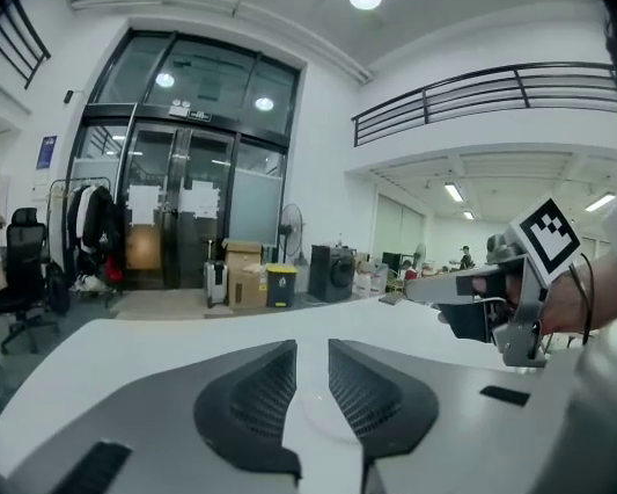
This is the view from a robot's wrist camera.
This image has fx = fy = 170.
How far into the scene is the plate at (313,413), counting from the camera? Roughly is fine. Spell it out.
Twenty centimetres
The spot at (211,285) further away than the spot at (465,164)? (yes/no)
No
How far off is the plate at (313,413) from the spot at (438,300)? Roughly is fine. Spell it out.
Twenty-four centimetres
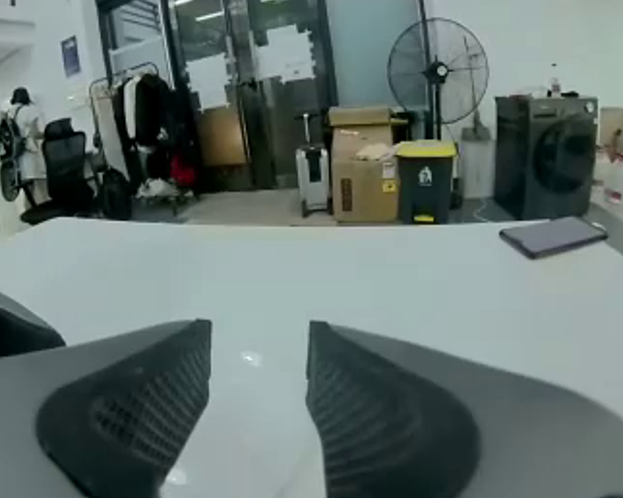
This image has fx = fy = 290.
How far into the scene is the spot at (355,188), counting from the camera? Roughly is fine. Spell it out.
Two hundred nine centimetres
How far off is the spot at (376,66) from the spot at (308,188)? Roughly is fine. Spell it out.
One hundred thirty-seven centimetres
